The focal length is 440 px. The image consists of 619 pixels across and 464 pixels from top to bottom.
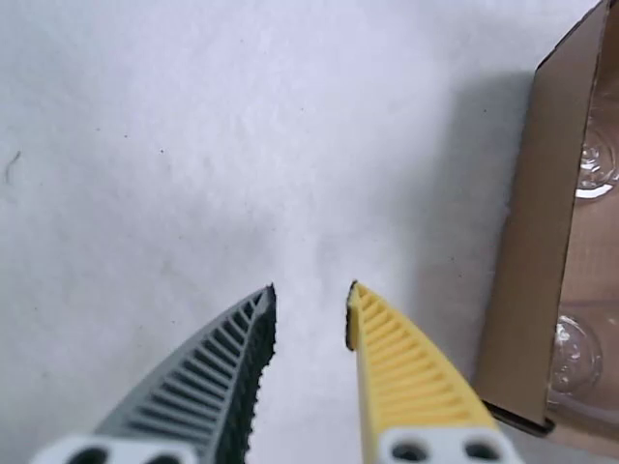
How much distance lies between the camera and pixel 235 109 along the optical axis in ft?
0.613

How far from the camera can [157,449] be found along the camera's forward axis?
0.070 meters

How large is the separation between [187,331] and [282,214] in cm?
5.9

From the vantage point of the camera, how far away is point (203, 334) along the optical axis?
10.2 centimetres

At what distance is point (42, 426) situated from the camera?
0.159m

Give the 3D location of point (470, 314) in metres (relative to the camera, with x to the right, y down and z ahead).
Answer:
(0.064, 0.032, 0.173)

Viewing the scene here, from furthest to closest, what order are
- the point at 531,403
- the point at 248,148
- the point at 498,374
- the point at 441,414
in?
the point at 248,148 → the point at 498,374 → the point at 531,403 → the point at 441,414

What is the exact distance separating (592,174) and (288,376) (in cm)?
14.8

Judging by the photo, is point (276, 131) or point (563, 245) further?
point (276, 131)

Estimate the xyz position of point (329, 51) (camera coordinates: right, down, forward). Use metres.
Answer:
(0.009, -0.080, 0.194)

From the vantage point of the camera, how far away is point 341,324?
17.1cm

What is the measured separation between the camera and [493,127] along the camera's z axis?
0.189 meters

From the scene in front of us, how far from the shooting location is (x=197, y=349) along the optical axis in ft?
0.317

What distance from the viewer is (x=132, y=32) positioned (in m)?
0.193

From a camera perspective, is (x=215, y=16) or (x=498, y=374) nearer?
(x=498, y=374)

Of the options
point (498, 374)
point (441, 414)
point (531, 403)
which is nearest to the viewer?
point (441, 414)

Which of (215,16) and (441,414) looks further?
(215,16)

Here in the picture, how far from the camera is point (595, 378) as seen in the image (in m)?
0.166

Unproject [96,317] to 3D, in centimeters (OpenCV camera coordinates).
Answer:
(-8.2, 3.3, 16.8)

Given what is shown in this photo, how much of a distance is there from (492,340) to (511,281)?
23mm

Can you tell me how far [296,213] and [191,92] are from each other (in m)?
0.070

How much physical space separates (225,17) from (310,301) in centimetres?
13.1

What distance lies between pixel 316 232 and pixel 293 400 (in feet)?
0.214
